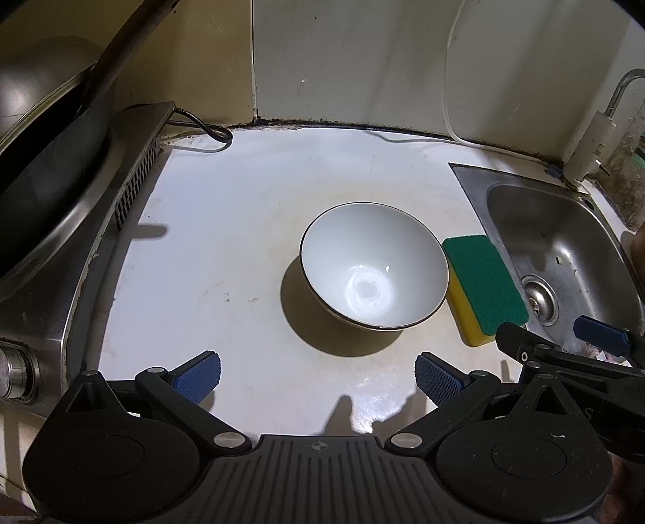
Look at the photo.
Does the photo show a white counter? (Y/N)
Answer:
Y
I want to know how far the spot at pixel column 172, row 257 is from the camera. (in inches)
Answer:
Approximately 11 inches
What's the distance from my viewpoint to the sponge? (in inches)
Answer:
Approximately 10 inches
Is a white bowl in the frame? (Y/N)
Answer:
Y
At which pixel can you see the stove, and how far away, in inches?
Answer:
column 80, row 242, 7 inches
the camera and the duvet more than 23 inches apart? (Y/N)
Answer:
Not in view
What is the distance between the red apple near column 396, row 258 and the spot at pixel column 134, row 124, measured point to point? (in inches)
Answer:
Not in frame
